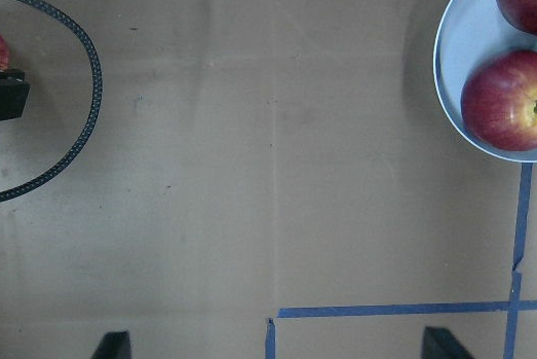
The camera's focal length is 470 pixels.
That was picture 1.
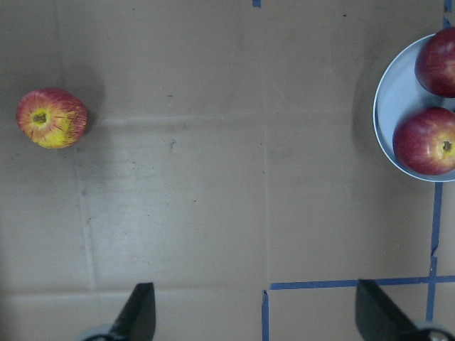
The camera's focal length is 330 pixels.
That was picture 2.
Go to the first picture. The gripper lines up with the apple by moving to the right.
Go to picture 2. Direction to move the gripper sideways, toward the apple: left.
